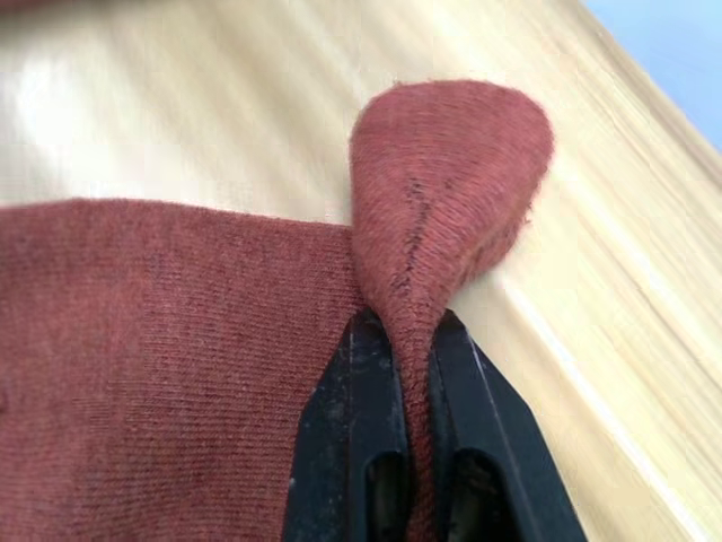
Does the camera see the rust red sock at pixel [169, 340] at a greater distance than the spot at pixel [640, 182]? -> no
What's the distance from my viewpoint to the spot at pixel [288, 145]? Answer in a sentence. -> The spot at pixel [288, 145] has a depth from the camera of 12.9 centimeters.
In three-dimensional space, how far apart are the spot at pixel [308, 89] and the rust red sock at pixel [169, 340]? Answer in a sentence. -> In the real scene, the spot at pixel [308, 89] and the rust red sock at pixel [169, 340] are separated by 9.1 centimeters, point to point.
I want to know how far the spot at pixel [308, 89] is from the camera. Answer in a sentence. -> The z-distance from the camera to the spot at pixel [308, 89] is 13.9 centimeters.
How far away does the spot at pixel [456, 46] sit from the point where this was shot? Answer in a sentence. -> Along the camera's viewing axis, the spot at pixel [456, 46] is 16.1 centimeters out.
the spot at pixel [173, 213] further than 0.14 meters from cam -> no
